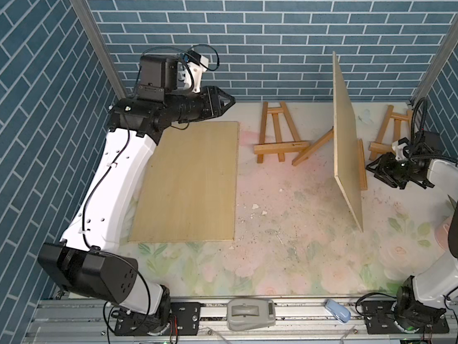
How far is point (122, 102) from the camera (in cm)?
50.2
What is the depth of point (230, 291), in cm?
79.7
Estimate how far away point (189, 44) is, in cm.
106.6
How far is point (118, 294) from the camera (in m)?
0.443
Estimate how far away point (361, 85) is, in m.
1.210
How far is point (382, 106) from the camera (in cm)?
122.1
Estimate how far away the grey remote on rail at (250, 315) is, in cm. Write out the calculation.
Opposite edges: (226, 315), (275, 315)
Physical size ≈ 11.6 cm
Size in the image = 275 - 226 = 49 px
Focal length ≈ 300 px
Depth = focal length · physical size / size in the image = 300 · 11.6 / 49 = 71.0 cm
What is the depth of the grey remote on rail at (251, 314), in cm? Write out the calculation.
Opposite edges: (251, 298), (251, 330)
Physical size ≈ 7.7 cm
Size in the image = 330 - 298 = 32 px
Depth = focal length · physical size / size in the image = 300 · 7.7 / 32 = 72.2 cm
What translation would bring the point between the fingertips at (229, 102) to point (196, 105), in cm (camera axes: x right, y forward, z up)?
-5.6, -10.2, -1.4
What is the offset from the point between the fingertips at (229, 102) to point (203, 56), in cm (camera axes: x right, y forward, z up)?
-5.0, -5.6, 9.5
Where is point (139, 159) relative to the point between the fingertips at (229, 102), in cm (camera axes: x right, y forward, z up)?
-11.7, -24.2, -11.0
